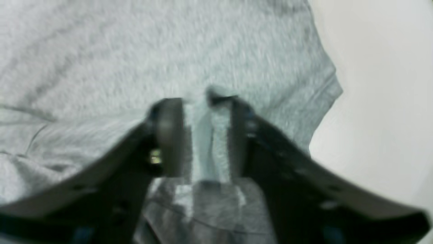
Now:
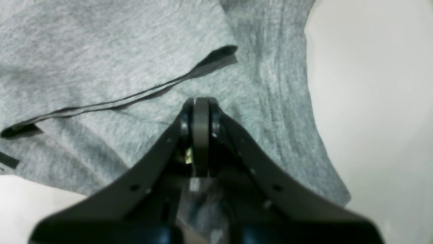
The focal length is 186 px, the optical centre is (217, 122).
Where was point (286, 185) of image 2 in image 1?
on the gripper
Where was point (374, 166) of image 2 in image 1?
out of view
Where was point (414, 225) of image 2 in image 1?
out of view
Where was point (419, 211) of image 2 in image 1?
out of view
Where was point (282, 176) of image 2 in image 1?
on the gripper
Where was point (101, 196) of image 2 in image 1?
on the gripper
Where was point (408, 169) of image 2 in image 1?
out of view
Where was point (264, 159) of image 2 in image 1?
on the gripper
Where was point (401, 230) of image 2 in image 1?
out of view
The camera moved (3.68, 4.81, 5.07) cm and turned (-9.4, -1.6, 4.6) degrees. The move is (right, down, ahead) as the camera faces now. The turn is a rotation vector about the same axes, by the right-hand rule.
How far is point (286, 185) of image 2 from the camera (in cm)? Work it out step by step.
Match in image 1: it moves with the camera, so can't triangulate
Depth ≈ 5.9 cm
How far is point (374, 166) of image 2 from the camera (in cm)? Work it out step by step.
Match in image 1: out of view, so can't triangulate
Depth ≈ 12.3 cm
